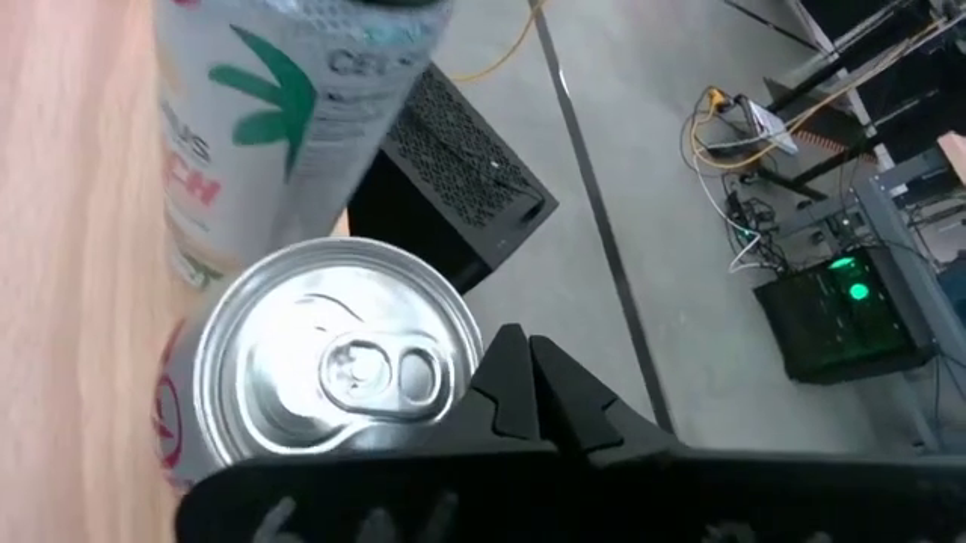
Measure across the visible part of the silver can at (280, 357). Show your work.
Real size ~ 6.4 cm
Edge pixels: (159, 381), (473, 321)
Apparent size = sqrt((473 - 159)**2 + (381 - 321)**2) = 320 px
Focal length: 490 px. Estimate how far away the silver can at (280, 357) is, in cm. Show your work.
Distance from the camera = focal length * real size / apparent size = 490 * 6.4 / 320 = 9.8 cm
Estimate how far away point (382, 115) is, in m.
0.113
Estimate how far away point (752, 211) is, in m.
2.475
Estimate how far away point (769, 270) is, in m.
2.397
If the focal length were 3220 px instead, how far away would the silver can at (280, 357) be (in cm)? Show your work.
Distance from the camera = focal length * real size / apparent size = 3220 * 6.4 / 320 = 64.4 cm
